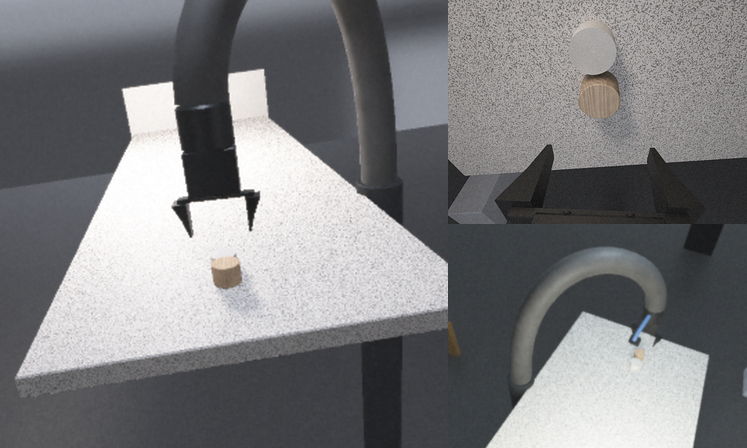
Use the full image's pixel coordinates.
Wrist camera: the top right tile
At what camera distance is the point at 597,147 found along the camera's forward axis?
0.268 meters

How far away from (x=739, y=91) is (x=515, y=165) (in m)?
0.323

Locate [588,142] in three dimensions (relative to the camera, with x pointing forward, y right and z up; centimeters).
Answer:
(26.3, -1.2, -4.3)

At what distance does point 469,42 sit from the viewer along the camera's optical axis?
18.0cm

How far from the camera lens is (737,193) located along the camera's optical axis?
1958 millimetres

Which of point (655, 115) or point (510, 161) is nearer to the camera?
point (655, 115)

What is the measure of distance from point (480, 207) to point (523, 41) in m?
1.152

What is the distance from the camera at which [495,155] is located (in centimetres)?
28.6

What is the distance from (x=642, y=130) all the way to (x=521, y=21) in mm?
183

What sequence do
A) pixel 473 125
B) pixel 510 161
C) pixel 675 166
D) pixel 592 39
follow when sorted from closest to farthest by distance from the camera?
pixel 592 39 < pixel 473 125 < pixel 510 161 < pixel 675 166

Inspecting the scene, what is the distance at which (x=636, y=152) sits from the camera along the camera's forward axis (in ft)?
0.893

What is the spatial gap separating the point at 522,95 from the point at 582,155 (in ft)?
0.412

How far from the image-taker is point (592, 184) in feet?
6.334

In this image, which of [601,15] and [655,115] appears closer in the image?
[601,15]

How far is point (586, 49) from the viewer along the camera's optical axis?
0.513 feet

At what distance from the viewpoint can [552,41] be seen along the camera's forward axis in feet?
0.581

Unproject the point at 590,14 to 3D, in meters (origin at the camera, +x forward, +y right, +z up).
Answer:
(0.162, -0.006, 0.085)
